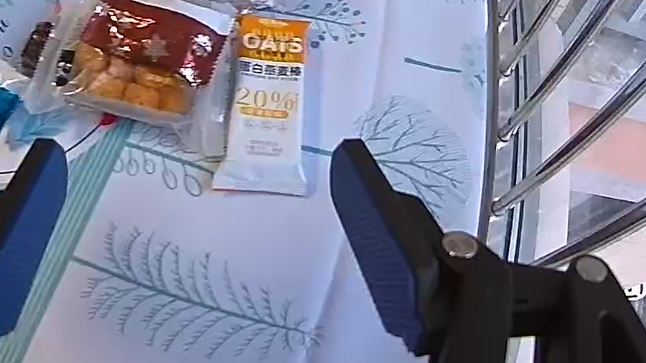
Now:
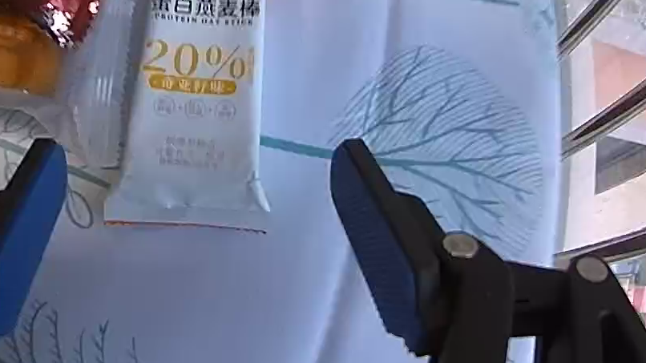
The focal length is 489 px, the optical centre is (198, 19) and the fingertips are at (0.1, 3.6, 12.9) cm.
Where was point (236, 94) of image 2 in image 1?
[288, 118]
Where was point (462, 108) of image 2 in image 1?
[419, 132]
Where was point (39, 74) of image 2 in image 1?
[172, 104]
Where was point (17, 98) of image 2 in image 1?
[165, 116]
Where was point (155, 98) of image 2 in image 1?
[243, 119]
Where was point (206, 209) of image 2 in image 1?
[271, 182]
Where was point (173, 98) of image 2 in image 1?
[253, 119]
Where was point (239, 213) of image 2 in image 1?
[289, 184]
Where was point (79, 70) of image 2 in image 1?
[203, 102]
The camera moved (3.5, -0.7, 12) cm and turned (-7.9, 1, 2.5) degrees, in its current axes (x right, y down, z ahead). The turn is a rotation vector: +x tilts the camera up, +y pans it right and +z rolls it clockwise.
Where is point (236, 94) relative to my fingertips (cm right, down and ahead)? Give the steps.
Same point in image 1: (288, 118)
Lens distortion: too large to triangulate
Depth by eye ≈ 14.8 cm
Right of the camera = (x - centre x) * depth / focal length = (236 - 198) * 14.8 / 489 = 1.2 cm
Down from the camera = (y - centre y) * depth / focal length = (94 - 19) * 14.8 / 489 = 2.3 cm
Offset = (right, down, depth) - fingertips = (1.2, 2.3, 14.8) - (0.1, 3.6, 12.9) = (1.1, -1.3, 1.9) cm
Between the fingers? no
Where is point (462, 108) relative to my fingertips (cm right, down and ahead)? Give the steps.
Same point in image 1: (419, 132)
Lens distortion: too large to triangulate
Depth by eye ≈ 15.4 cm
Right of the camera ≈ 9.4 cm
Down from the camera ≈ 3.2 cm
Offset = (right, down, depth) - fingertips = (9.4, 3.2, 15.4) - (0.1, 3.6, 12.9) = (9.3, -0.4, 2.5) cm
Between the fingers? no
